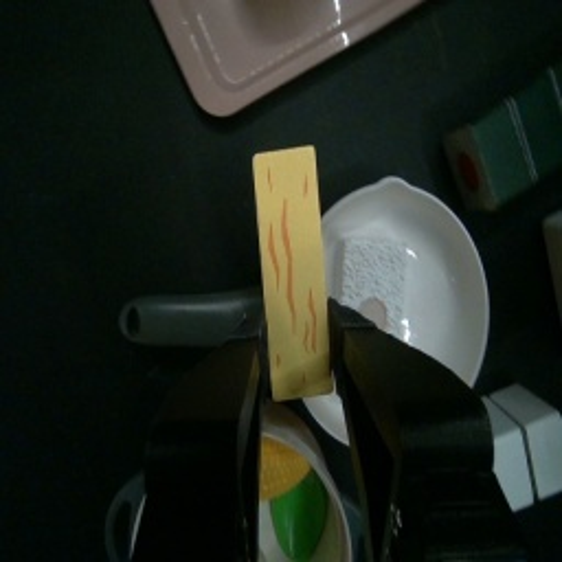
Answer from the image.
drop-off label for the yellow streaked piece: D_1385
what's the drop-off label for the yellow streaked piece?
the drop-off label is D_1385.
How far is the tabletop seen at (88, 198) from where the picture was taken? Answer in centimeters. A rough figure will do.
22 cm
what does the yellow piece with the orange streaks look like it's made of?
it looks like it's made of painted wood.
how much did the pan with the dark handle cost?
i can't tell its price from the photo.
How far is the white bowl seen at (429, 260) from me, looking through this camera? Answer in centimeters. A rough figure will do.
22 cm
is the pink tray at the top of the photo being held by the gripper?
no, the gripper is holding a yellow piece with orange streaks.
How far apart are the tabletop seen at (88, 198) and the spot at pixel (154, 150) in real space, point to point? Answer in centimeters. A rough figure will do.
5 cm
